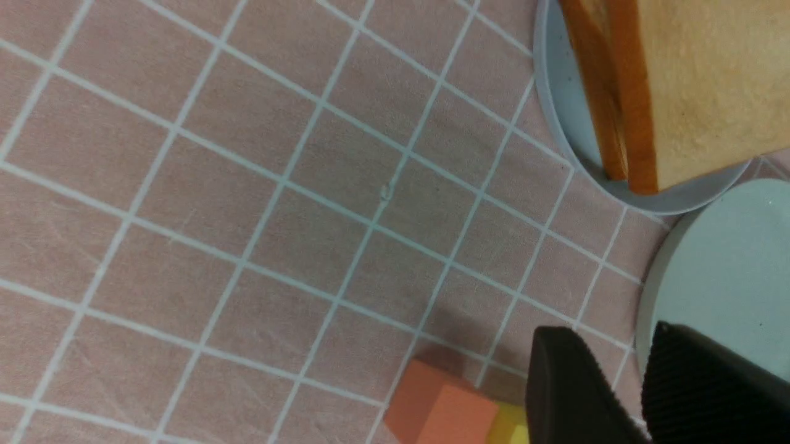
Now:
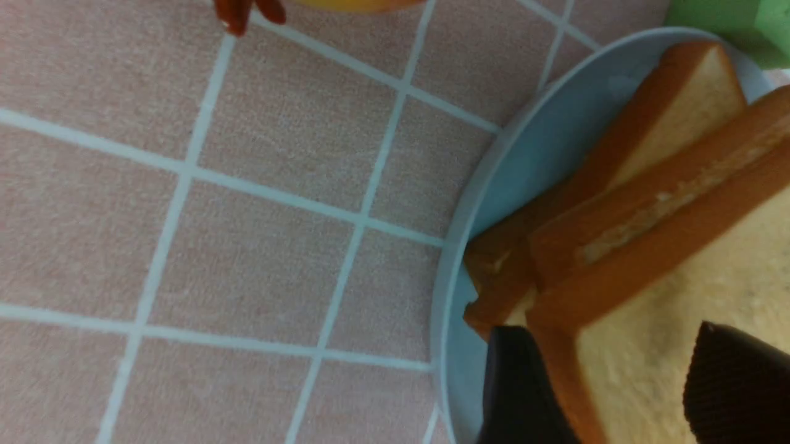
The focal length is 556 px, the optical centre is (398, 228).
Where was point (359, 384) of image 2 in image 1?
[470, 85]
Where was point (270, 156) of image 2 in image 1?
out of view
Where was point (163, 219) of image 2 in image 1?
out of view
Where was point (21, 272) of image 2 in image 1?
out of view
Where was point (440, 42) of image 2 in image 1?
out of view
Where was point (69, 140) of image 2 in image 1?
out of view
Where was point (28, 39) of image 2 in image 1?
out of view
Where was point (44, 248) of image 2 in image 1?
out of view
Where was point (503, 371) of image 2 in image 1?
on the gripper
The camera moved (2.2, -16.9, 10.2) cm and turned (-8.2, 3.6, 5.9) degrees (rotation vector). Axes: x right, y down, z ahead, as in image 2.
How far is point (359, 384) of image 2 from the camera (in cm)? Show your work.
Same point in image 1: (470, 85)
Lens distortion: small
Without the rotation = (470, 85) rotated by (8.2, -3.6, -5.9) degrees = (417, -8)
Parallax in y = -8 − 384 = -392 px
Pixels from centre = -8 − 228 = -236 px
Depth = (focal length × move down − pixels from centre × move ahead) ÷ parallax = (556 × (-16.9) − (-236) × 10.2) ÷ (-392) = (-9396.4 − (-2407.2)) ÷ (-392) = -6989.2 ÷ (-392) = 17.8 cm
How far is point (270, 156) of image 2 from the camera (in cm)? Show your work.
Same point in image 1: out of view, so can't triangulate
Estimated depth ≈ 15.1 cm
